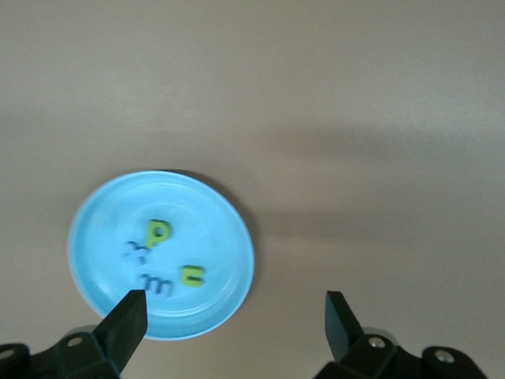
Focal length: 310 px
### Vertically, in the gripper's view, how far is the bright blue plate at (213, 230) from the jaws' center line? Give it in millimeters. No need to be exact. Don't use digits.
up: four millimetres

### Looking at the image, how far left or right of the fingertips is the bright blue plate at (213, 230)? Give it in millimeters. No need to be exact. Don't use digits.
left: thirty-seven millimetres

### Still short of the bright blue plate at (213, 230) after the jaws advance 400 millimetres straight ahead? Write 1 for yes and 0 for no.
0

